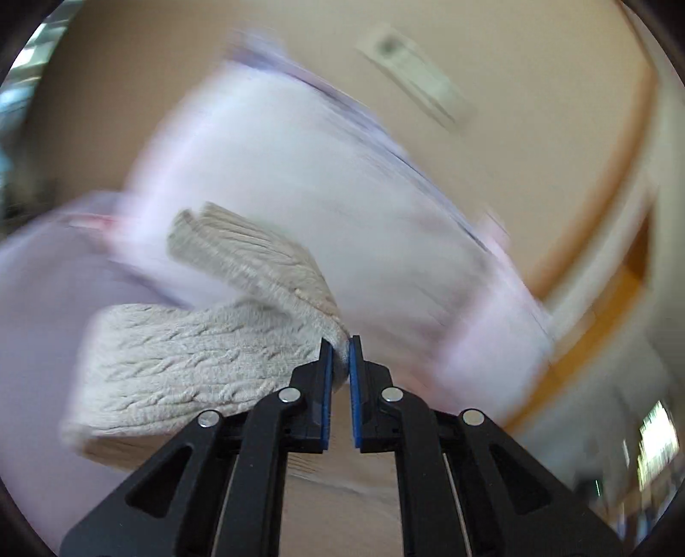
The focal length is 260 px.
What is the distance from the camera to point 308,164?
273 millimetres

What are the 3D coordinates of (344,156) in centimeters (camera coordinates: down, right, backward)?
(-14.8, 0.4, -28.8)

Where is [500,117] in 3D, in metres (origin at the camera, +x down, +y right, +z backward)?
(-0.336, 0.325, -0.386)

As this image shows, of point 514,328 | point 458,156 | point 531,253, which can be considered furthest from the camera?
point 531,253

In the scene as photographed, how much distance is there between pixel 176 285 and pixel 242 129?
18.8 cm

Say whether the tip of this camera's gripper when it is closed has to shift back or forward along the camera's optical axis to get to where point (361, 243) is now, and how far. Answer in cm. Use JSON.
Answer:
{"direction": "forward", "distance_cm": 17.9}

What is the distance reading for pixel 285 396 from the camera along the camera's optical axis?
2.94 inches

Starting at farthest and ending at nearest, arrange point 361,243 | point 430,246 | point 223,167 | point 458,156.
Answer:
point 458,156
point 430,246
point 361,243
point 223,167

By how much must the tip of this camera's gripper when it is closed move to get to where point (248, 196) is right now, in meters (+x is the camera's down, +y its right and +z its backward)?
(-0.125, -0.098, -0.126)

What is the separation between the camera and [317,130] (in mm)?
274

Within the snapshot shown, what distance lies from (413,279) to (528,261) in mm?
463

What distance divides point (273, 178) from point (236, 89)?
14.1 centimetres

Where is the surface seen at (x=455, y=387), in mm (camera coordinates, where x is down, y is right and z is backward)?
(221, 239, -485)

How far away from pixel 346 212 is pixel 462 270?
231 mm

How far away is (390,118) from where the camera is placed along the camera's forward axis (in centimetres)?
38.2

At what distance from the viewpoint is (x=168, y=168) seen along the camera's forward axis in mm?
249

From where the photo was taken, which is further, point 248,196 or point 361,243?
point 361,243

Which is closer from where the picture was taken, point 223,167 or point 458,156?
point 223,167

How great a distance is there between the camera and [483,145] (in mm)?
420

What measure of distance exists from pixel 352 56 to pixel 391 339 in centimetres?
46.4

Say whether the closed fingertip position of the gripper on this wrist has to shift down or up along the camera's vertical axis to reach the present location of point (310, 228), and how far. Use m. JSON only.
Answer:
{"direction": "up", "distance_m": 0.094}

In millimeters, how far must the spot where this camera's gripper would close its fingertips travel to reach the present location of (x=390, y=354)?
285

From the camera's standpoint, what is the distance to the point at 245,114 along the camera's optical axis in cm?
24.7

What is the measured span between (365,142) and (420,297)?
0.230m

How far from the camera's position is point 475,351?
469 millimetres

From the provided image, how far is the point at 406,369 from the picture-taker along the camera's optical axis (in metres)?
0.438

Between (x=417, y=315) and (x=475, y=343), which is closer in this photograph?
(x=417, y=315)
